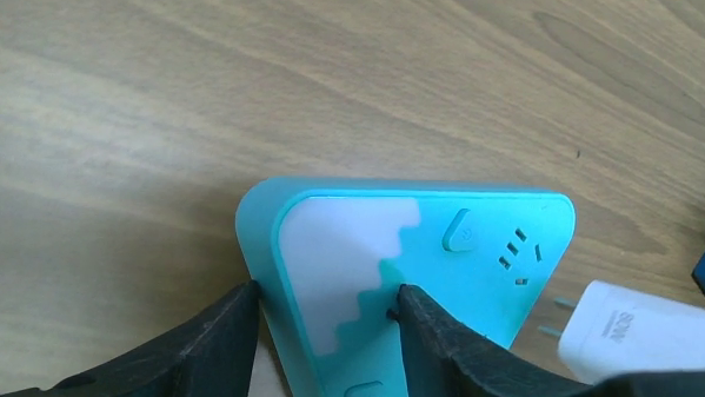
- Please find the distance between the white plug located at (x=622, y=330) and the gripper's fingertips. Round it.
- 0.09 meters.
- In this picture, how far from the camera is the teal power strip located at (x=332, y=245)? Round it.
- 0.13 meters.
